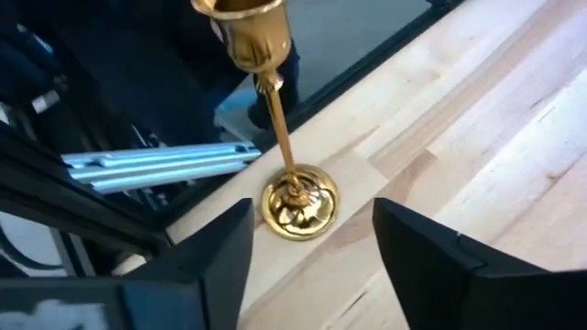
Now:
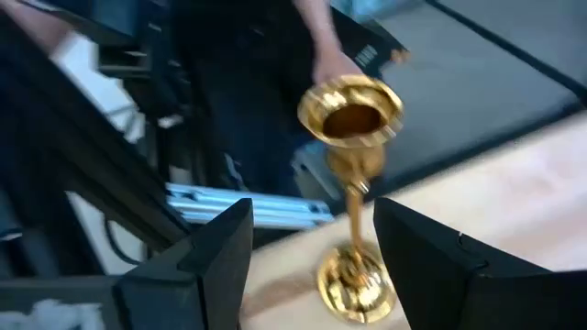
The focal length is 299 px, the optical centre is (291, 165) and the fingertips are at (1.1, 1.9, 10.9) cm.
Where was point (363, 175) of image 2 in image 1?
[274, 69]
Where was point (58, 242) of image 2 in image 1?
out of view
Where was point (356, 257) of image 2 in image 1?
[294, 181]
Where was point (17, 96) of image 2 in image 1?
out of view
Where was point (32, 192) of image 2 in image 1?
out of view
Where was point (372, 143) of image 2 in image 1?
[268, 7]
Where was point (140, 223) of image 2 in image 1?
[41, 205]
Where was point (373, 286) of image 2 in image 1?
[315, 202]
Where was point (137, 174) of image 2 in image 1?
[17, 153]
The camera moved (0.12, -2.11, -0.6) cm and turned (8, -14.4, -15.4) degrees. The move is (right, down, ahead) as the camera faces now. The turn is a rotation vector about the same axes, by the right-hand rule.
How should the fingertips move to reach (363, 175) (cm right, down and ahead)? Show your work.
Same point in image 1: (274, 69)
Lens distortion: small
Corrected for the turn = (274, 69) rotated by (-8, 14.4, 15.4) degrees = (369, 120)
Disparity in y = 120 - 175 = -55 px
Pixels from centre = 120 - 165 = -45 px
Depth = (focal length * move down - pixels from centre * move ahead) / disparity = (299 * (-2.11) - (-45) * (-0.6)) / (-55) = (-630.89 - 27) / (-55) = -657.89 / (-55) = 12.0 cm
Right of the camera = (x - centre x) * depth / focal length = (363 - 291) * 12.0 / 299 = 2.9 cm
Down from the camera = (y - centre y) * depth / focal length = (175 - 165) * 12.0 / 299 = 0.4 cm
Offset = (right, down, depth) - fingertips = (2.9, 0.4, 12.0) - (1.1, 1.9, 10.9) = (1.8, -1.5, 1.1) cm
Would the fingertips close on that exact spot? no
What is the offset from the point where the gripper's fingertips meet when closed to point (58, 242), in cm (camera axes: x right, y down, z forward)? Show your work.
Same point in image 1: out of view, so can't triangulate
Depth ≈ 10.7 cm
Right of the camera ≈ -8.5 cm
Down from the camera ≈ 2.8 cm
Offset = (right, down, depth) - fingertips = (-8.5, 2.8, 10.7) - (1.1, 1.9, 10.9) = (-9.6, 0.9, -0.2) cm
Would the fingertips close on that exact spot? no
